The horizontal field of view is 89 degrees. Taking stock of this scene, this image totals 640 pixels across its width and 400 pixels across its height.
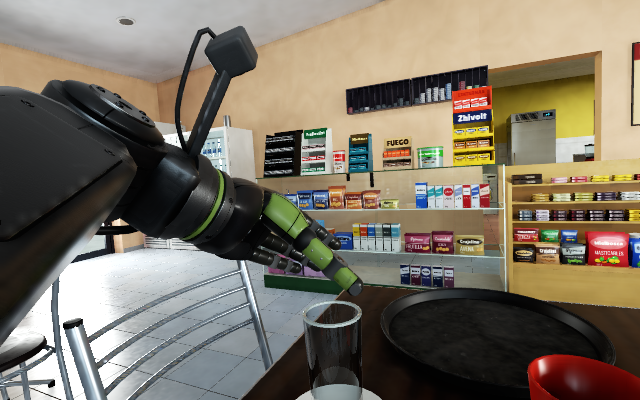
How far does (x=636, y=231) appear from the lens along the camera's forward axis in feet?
7.416

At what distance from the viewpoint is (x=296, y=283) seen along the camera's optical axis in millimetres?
3015

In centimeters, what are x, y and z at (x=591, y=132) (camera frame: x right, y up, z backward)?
(540.3, 134.3, -649.1)

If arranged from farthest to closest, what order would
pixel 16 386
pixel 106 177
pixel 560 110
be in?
pixel 560 110, pixel 16 386, pixel 106 177

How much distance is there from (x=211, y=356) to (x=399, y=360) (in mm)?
1801

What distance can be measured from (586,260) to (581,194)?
0.517 meters

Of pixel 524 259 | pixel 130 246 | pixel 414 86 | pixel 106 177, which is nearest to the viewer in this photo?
pixel 106 177

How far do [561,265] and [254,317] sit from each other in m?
2.243

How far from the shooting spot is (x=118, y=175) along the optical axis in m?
0.126

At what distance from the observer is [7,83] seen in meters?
3.904

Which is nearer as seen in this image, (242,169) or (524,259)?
(524,259)

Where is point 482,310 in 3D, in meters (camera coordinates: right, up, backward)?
(0.331, -0.225, -0.664)

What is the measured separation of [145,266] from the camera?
425.9 centimetres

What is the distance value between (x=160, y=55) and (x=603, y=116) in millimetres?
5534

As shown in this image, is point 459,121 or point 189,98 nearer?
point 459,121

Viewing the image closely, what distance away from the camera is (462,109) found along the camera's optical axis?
2.507m

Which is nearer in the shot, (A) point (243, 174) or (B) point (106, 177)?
(B) point (106, 177)

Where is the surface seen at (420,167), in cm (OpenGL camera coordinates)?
(79.8, 25.8, -258.9)

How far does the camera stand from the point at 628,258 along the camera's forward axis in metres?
2.115

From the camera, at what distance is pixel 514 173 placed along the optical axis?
9.159ft

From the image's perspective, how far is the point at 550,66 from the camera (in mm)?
5721

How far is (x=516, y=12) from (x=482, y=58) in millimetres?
538

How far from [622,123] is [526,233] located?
1.996m
